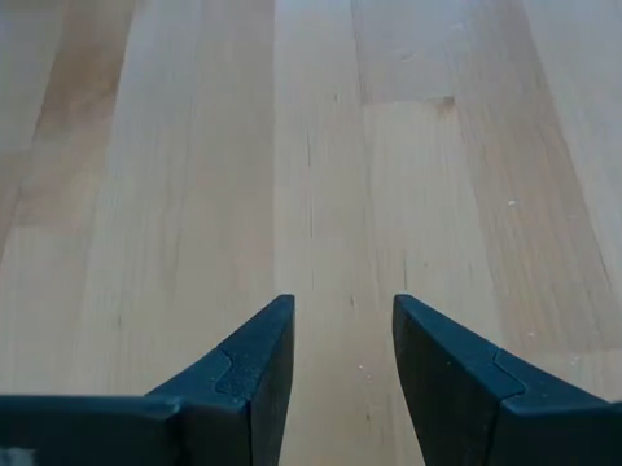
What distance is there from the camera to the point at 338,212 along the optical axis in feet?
0.658

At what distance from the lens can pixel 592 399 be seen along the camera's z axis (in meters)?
0.057

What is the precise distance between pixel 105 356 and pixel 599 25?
0.990 feet

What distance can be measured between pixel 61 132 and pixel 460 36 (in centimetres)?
23.2

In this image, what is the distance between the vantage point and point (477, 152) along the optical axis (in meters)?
0.206

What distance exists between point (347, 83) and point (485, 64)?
0.074 meters

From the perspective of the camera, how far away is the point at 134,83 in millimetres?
245

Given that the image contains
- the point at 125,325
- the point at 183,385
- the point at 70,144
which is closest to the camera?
the point at 183,385

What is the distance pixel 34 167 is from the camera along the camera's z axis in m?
0.229

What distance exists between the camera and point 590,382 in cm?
16.3

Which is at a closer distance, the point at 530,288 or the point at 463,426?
the point at 463,426

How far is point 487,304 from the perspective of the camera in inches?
6.99

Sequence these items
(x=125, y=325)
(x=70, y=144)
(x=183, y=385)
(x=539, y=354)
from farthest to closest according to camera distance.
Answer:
1. (x=70, y=144)
2. (x=125, y=325)
3. (x=539, y=354)
4. (x=183, y=385)

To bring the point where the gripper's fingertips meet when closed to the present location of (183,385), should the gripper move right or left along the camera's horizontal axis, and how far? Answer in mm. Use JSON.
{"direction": "left", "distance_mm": 27}

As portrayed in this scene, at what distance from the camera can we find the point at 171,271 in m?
0.197

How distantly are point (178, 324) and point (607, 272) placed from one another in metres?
0.187

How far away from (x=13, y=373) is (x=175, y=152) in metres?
0.130

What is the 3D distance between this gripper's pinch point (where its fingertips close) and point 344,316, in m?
0.074

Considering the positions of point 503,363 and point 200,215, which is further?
point 200,215

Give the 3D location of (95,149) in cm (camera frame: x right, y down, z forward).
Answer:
(-12.0, -4.6, 22.9)

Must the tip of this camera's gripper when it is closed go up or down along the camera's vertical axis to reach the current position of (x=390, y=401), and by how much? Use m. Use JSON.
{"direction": "down", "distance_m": 0.047}

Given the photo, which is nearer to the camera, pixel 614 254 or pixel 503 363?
pixel 503 363

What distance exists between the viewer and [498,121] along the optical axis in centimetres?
21.1

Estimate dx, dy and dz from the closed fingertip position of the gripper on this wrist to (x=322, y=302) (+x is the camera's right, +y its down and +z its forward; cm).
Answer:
(-0.3, 1.0, 7.5)

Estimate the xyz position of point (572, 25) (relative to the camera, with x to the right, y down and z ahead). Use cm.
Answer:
(14.2, -11.3, 23.0)

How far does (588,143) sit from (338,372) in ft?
0.525

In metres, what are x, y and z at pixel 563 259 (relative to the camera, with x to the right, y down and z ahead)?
(0.109, 0.011, 0.182)
